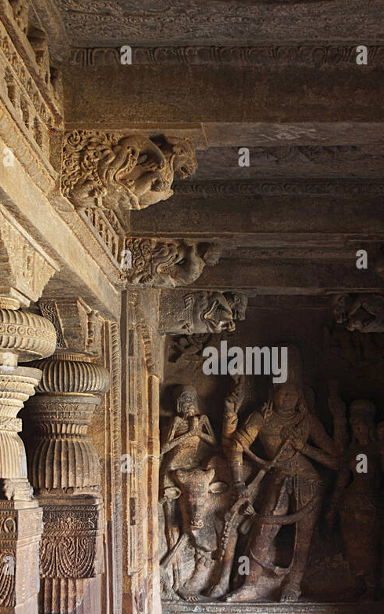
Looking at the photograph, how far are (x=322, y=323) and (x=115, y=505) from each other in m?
4.33

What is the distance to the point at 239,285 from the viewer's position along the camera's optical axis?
792 cm

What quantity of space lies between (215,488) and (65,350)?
163 inches

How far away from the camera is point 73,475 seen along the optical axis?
5.70 meters

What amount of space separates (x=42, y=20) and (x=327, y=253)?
13.0 ft

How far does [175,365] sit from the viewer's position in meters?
9.82

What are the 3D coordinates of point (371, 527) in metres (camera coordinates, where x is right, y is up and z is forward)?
(2.10, -2.58, 8.93)

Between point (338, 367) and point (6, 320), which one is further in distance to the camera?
point (338, 367)

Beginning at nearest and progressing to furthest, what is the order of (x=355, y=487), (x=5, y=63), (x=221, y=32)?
1. (x=5, y=63)
2. (x=221, y=32)
3. (x=355, y=487)

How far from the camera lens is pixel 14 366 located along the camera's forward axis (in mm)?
4216

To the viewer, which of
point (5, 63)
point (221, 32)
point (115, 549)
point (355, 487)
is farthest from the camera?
point (355, 487)

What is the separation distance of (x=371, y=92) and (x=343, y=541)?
643 cm

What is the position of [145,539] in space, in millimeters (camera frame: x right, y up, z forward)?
(-456, -2250, 7497)

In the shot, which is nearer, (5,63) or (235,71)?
(5,63)

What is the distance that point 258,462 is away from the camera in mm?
9337

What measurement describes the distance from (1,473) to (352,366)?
6516 mm

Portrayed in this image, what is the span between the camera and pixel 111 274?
640 cm

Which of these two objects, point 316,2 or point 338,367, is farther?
point 338,367

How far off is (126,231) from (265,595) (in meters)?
4.98

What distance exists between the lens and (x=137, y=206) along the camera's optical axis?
443cm

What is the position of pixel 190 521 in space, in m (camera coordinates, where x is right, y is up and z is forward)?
(-0.03, -2.54, 9.13)

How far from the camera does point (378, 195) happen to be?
6302 mm

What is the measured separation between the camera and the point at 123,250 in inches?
256
